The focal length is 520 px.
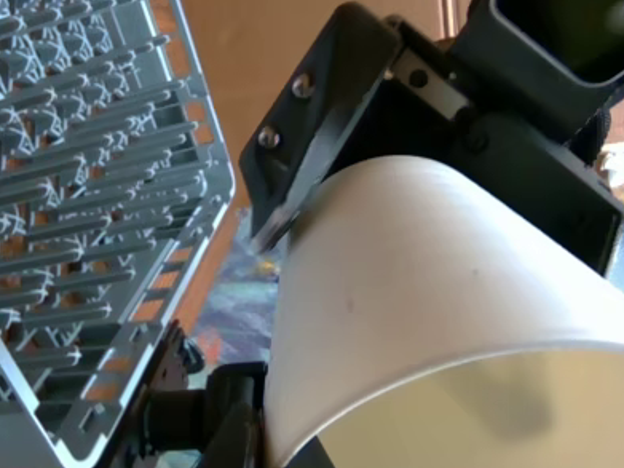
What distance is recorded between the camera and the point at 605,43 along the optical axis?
0.149m

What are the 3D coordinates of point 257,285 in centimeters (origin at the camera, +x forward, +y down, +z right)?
(108.2, 10.7, -11.5)

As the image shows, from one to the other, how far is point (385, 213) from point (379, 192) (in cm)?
1.3

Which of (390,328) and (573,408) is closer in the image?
(390,328)

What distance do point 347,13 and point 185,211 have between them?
486 mm

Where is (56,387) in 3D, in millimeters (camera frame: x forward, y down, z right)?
(391, 121, -202)

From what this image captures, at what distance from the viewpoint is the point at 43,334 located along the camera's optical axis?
414 millimetres

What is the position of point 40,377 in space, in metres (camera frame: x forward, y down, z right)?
(0.392, 0.114, -0.216)

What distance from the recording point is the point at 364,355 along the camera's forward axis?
3.04 inches

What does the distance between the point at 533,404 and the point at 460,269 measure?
0.181 feet

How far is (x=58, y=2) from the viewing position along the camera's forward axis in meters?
0.493

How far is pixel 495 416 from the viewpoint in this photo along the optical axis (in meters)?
0.127

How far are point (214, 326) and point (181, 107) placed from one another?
0.602 m

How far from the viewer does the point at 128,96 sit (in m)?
0.596

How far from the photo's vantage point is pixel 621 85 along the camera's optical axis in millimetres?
155

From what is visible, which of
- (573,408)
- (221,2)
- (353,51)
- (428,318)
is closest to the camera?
(428,318)

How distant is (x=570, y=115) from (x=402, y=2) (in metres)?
0.727

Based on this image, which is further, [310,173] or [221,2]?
[221,2]

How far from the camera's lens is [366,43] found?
0.144 meters

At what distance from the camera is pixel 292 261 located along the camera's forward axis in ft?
0.407

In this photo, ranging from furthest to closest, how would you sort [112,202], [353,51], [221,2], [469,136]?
1. [221,2]
2. [112,202]
3. [469,136]
4. [353,51]

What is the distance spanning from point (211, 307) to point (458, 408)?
102.1 centimetres

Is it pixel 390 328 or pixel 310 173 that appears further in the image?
pixel 310 173
